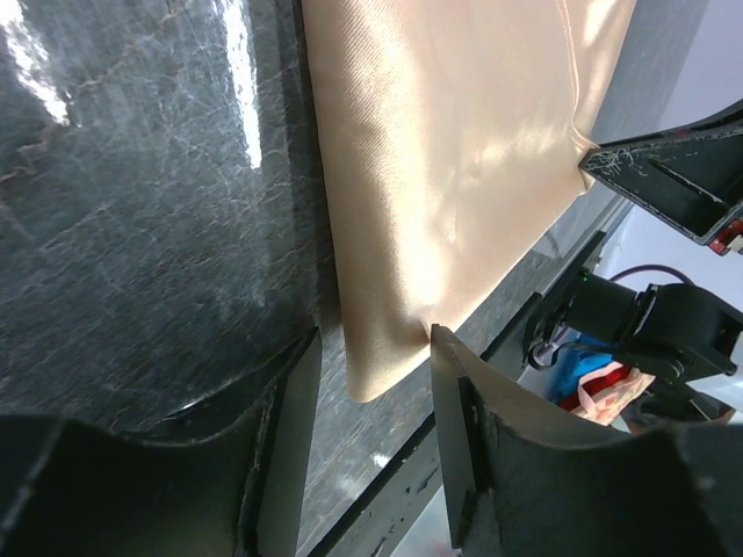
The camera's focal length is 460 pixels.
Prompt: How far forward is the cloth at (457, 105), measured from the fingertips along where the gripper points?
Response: 6 cm

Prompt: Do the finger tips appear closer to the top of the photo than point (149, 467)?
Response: Yes

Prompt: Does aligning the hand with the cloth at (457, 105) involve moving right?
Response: Yes

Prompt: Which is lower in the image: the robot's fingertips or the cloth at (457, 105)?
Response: The robot's fingertips

